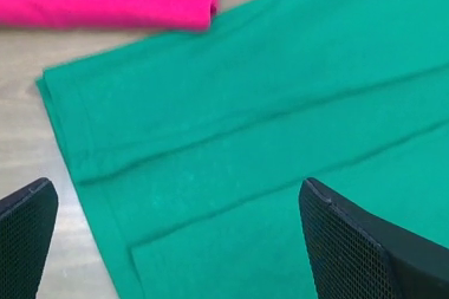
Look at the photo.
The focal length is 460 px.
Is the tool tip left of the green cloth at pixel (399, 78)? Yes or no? yes
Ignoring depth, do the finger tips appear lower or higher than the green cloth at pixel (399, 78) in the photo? lower
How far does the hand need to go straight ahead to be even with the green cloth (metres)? 0.167
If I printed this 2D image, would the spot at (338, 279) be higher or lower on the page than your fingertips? lower
